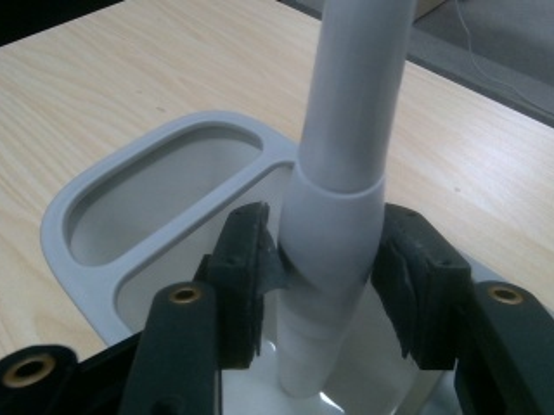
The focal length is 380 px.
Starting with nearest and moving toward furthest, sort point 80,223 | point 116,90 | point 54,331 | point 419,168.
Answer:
point 80,223, point 54,331, point 419,168, point 116,90

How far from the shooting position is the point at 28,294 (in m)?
0.214

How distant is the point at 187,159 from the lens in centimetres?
13.8

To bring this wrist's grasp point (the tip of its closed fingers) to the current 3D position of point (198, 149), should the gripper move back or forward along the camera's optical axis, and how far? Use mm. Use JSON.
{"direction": "forward", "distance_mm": 26}

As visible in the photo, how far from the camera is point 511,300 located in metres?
0.064

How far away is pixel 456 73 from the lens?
62.27 inches

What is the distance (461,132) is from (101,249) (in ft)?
0.930

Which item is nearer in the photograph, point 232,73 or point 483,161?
point 483,161

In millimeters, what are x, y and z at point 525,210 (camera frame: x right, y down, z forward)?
(171, 2, 253)

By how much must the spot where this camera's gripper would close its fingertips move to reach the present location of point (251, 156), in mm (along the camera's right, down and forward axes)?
(-21, -25, 25)

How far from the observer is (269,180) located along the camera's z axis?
12.5cm

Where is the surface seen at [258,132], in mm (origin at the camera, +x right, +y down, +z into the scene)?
(-6, -26, 129)

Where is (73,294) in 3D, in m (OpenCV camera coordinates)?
(-0.050, 0.021, 0.093)

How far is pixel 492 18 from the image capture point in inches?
72.97

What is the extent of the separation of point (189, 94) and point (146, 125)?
0.049 metres

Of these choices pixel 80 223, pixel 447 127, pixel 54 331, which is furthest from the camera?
pixel 447 127

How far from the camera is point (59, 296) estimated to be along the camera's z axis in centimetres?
21.4

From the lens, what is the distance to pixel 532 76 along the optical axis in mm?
1571

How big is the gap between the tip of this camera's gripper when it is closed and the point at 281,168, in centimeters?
2.5

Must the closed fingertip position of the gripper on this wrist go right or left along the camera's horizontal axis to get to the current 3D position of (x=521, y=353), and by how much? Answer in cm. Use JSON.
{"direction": "right", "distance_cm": 2.3}

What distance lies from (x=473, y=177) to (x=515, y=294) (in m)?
0.232

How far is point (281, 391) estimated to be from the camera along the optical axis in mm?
182

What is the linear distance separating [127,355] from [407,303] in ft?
0.178

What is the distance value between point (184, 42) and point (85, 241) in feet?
1.028

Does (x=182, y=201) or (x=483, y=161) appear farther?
(x=483, y=161)

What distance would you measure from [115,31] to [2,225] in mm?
237

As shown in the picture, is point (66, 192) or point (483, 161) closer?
point (66, 192)
